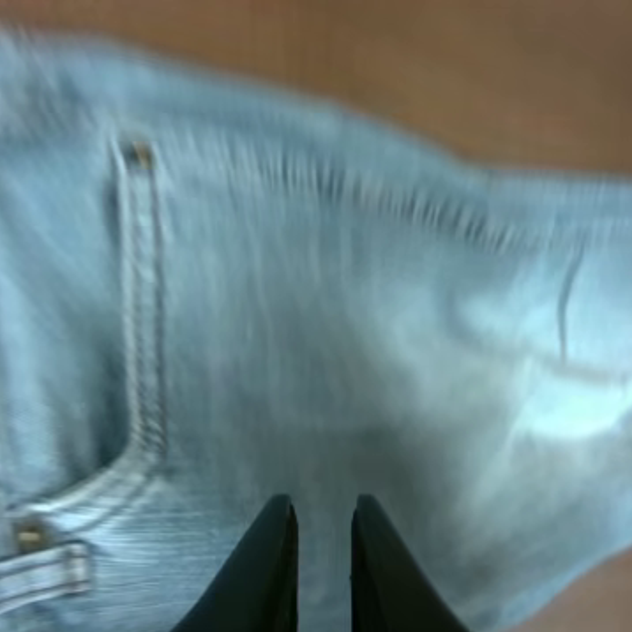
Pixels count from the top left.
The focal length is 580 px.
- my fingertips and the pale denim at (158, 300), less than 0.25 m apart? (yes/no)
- yes
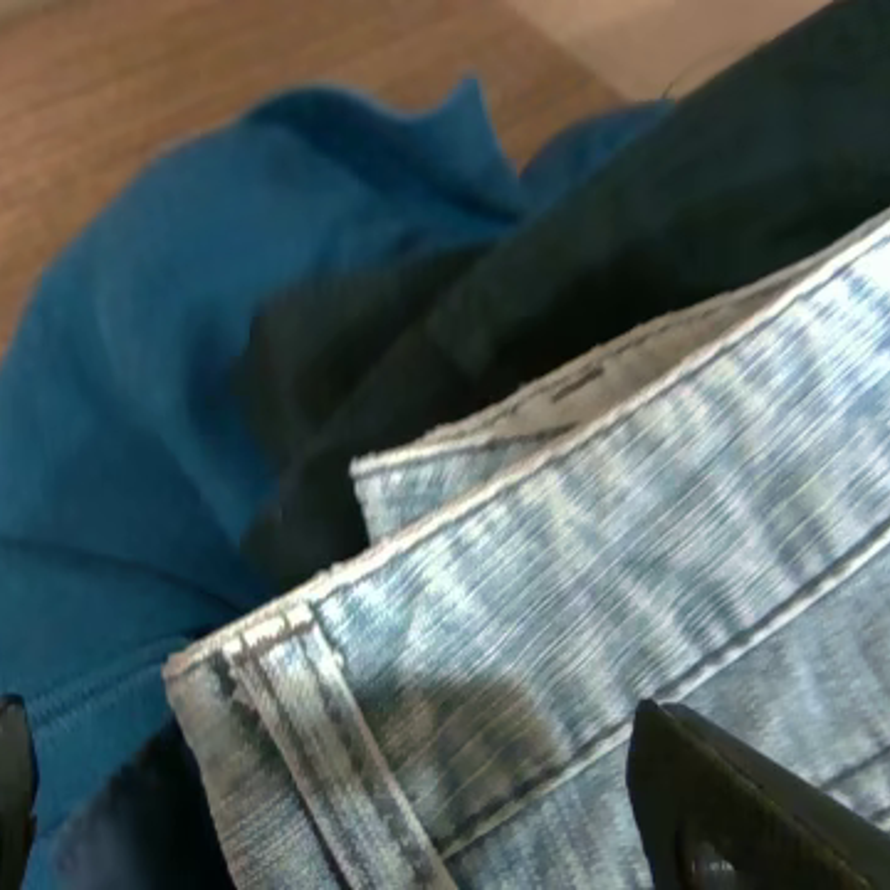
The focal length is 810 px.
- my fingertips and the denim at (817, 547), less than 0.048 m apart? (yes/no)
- no
